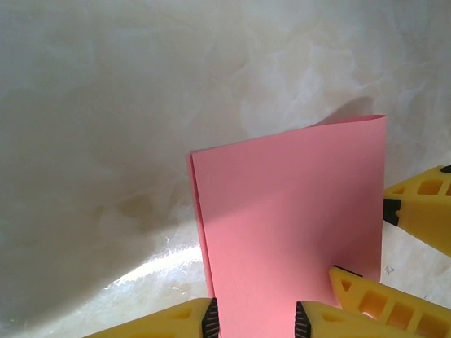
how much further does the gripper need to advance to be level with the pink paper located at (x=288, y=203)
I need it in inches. 2.1 in
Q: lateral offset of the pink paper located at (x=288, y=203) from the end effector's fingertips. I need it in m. 0.013 m to the right
